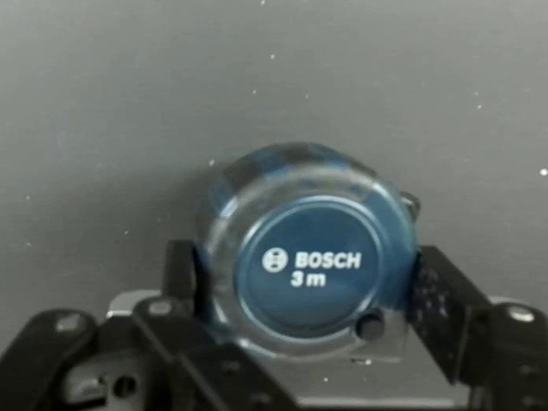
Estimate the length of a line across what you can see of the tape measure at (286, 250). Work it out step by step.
True size ≈ 5.8 cm
Edge pixels: (199, 249), (417, 253)
Size in the image = √((417 − 199)² + (253 − 249)²) = 218 px
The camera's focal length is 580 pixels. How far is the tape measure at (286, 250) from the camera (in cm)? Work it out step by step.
Depth = focal length × true size / size in the image = 580 × 5.8 / 218 = 15.4 cm
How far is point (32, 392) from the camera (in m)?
0.094
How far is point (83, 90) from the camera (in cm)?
19.5
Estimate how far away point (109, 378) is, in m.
0.114
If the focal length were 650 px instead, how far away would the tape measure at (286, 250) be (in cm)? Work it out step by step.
Depth = focal length × true size / size in the image = 650 × 5.8 / 218 = 17.3 cm
